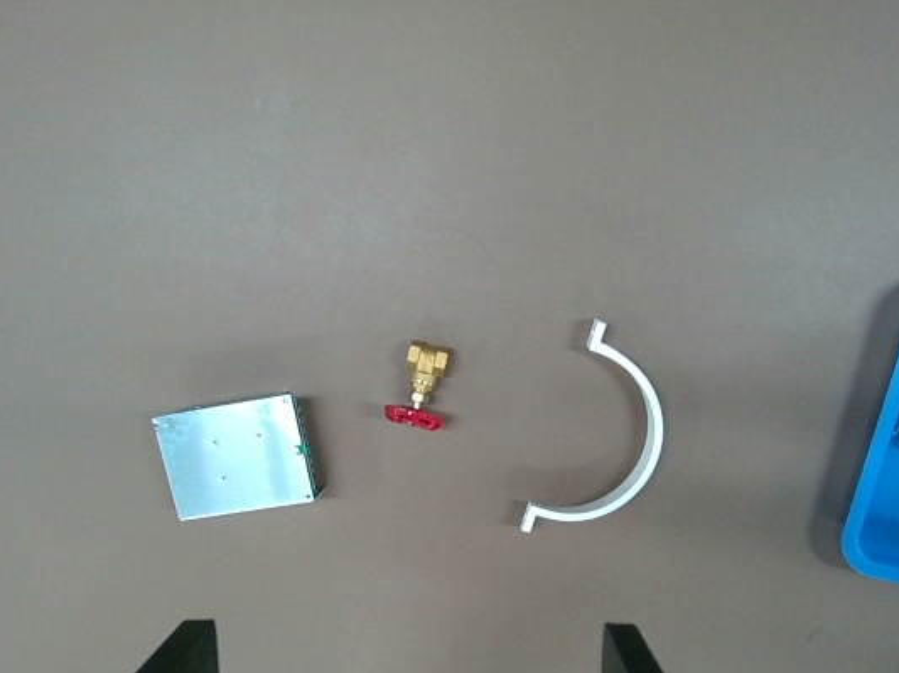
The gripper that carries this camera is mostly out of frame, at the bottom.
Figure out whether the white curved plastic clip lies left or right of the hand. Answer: right
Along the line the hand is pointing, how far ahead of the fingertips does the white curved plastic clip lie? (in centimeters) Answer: 41.2cm
